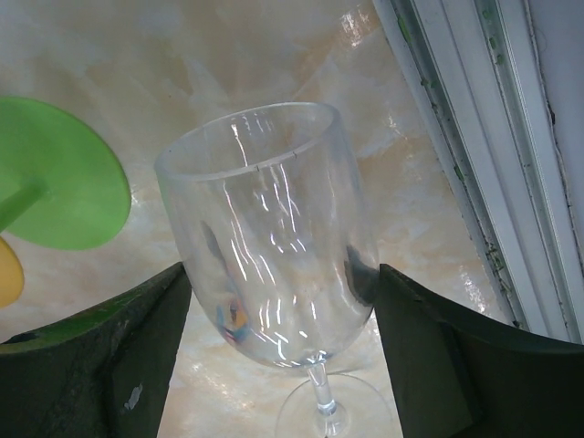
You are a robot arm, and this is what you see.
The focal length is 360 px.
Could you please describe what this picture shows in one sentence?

A clear, stemmed wine glass sits between two dark gripper fingers above a marbled surface, with part of a green object and a yellow object on the left and pale grooved rails on the right.

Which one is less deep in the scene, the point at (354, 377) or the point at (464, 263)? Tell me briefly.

The point at (464, 263) sits closer.

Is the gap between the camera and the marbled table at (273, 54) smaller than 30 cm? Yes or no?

yes

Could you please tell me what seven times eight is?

Seven times eight is fifty-six.

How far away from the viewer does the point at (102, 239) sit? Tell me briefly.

Looks like 17.5 cm.

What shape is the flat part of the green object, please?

Round, like a disc

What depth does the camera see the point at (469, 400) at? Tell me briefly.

Roughly 7.2 cm from the viewpoint.

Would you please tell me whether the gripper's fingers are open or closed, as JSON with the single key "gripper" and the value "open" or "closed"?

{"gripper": "open"}

